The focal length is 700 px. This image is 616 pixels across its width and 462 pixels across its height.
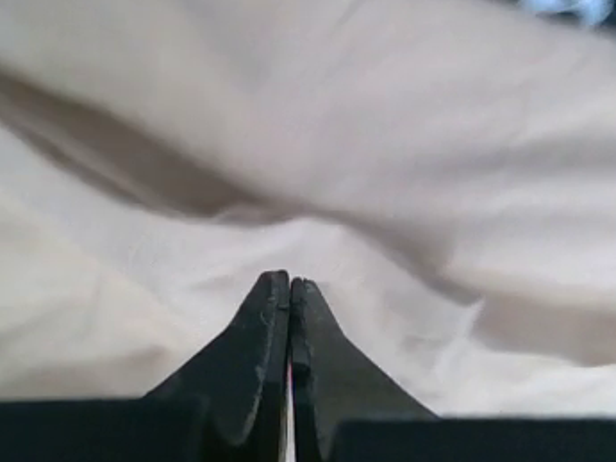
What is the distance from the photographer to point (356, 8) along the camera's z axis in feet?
0.69

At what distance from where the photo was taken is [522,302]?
0.26 m

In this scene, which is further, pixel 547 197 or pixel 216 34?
pixel 547 197

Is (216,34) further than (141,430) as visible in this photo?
Yes

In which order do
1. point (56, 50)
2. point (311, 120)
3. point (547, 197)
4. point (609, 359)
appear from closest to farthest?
1. point (56, 50)
2. point (311, 120)
3. point (547, 197)
4. point (609, 359)

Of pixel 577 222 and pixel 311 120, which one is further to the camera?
pixel 577 222

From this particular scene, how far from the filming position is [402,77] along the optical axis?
8.67 inches

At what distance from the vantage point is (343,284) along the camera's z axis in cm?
24.0

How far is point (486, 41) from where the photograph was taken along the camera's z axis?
22.0 cm

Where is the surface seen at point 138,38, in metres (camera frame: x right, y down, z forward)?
(-0.050, -0.057, 0.203)

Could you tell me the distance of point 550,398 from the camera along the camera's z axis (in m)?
0.28

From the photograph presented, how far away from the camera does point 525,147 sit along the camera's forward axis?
236 millimetres

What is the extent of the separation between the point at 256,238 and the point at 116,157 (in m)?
0.05

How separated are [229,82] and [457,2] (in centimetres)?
7.5

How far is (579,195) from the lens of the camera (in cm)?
24.7

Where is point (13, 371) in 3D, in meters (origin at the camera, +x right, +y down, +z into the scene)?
(-0.101, 0.048, 0.239)

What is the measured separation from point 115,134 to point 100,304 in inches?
2.30

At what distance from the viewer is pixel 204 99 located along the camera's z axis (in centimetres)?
21.3

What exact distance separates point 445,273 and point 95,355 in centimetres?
12.6

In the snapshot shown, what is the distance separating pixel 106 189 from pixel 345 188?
0.08m

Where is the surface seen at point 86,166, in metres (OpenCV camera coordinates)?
(-0.068, -0.020, 0.213)

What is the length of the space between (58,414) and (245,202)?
191 millimetres

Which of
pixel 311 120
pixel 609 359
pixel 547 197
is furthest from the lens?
pixel 609 359
